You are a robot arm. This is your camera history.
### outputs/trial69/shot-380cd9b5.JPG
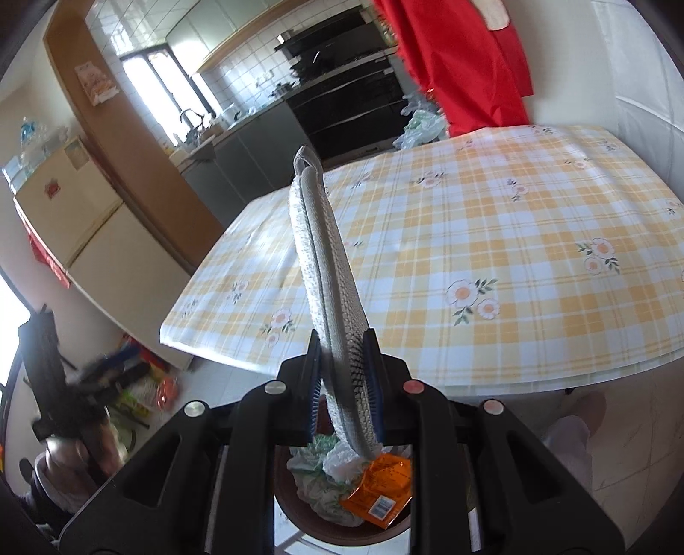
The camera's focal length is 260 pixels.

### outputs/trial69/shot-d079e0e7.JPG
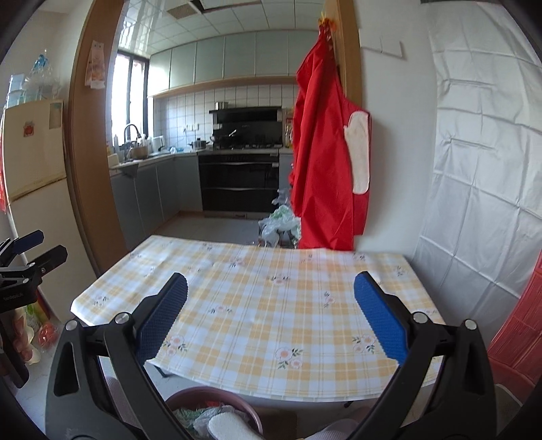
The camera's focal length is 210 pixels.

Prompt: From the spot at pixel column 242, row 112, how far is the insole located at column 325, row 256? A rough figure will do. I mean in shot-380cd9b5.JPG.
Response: 2735 mm

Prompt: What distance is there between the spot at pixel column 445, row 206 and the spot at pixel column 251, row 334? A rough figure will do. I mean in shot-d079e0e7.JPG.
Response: 816 mm

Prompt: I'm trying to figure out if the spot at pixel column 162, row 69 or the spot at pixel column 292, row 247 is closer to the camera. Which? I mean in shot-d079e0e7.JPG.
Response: the spot at pixel column 292, row 247

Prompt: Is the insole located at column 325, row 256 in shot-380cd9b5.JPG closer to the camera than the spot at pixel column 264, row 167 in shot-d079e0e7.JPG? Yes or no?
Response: yes

